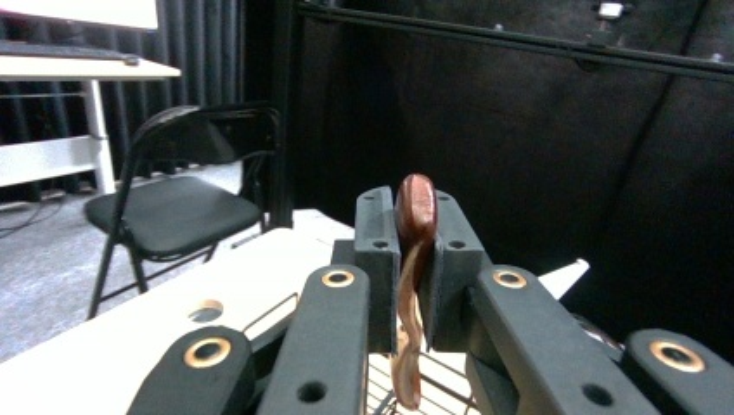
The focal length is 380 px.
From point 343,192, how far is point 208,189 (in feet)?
1.89

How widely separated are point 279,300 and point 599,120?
102.0 cm

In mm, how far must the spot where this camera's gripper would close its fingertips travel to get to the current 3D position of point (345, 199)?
1507

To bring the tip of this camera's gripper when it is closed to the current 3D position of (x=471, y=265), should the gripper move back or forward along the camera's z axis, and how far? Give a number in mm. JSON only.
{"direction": "back", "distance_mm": 34}

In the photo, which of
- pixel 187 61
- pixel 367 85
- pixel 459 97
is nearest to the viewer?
pixel 459 97

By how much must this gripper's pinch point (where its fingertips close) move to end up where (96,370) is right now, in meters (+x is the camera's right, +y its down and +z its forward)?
(-0.294, 0.164, 0.278)

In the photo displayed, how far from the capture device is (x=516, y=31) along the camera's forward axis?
43.54 inches

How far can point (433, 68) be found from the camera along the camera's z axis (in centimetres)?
129.2

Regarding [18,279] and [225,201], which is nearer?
[225,201]

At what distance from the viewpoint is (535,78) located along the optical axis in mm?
1132

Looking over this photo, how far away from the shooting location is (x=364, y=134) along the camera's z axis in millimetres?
1495

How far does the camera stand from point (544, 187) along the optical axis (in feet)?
3.86

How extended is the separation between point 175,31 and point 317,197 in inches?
48.97

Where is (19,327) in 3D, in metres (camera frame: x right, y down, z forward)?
(-1.066, 0.368, 1.147)

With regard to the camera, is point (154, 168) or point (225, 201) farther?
point (154, 168)

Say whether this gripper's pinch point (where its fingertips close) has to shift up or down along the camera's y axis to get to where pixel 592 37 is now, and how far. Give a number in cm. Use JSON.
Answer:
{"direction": "up", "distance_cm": 45.4}

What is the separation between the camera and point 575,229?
1151 millimetres

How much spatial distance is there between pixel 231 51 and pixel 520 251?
205.2 cm

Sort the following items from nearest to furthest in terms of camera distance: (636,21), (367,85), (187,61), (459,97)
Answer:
(636,21) < (459,97) < (367,85) < (187,61)

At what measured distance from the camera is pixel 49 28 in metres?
1.57

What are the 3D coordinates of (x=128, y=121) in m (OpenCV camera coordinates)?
(-1.232, -0.446, 1.931)

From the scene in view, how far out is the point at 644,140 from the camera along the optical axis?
1012mm

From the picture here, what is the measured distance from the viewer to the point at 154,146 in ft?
2.58

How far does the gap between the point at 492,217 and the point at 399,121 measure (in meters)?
0.48

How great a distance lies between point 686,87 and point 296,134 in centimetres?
124.4

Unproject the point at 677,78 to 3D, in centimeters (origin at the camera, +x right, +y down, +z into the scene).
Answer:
(79.0, -32.9, 94.8)
